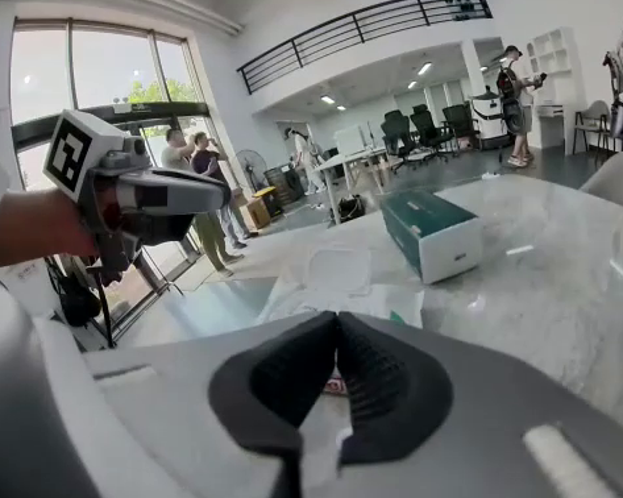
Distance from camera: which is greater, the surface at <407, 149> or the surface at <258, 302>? surface at <407, 149>
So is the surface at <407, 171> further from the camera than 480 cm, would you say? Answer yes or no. no
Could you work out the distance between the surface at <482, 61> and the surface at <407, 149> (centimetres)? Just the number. 381
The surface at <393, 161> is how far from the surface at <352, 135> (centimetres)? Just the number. 258
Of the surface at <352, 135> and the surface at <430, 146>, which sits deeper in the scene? surface at <430, 146>
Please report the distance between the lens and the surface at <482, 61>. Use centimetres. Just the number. 249
